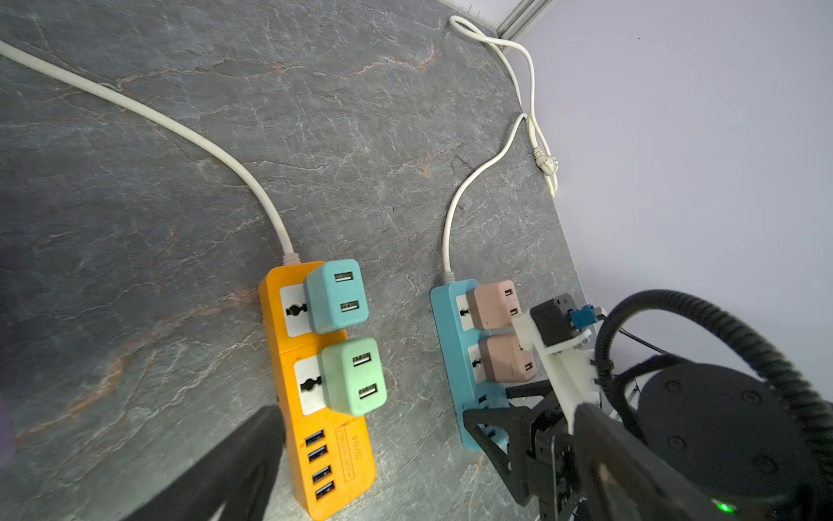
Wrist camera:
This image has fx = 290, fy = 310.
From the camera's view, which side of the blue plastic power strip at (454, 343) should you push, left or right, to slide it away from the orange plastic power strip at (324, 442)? Left.
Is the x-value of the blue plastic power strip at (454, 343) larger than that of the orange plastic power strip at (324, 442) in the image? Yes.
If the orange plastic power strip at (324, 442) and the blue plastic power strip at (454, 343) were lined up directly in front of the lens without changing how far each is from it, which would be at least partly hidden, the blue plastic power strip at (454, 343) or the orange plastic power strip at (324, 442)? The blue plastic power strip.
